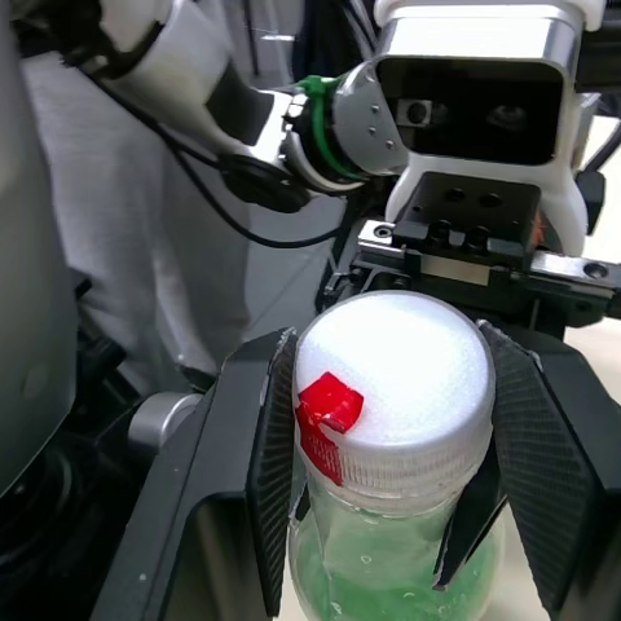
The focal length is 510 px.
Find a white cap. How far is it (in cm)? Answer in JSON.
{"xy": [401, 348], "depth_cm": 9.5}
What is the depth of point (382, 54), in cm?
11.3
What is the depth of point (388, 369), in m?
0.091
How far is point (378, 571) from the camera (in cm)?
11.1
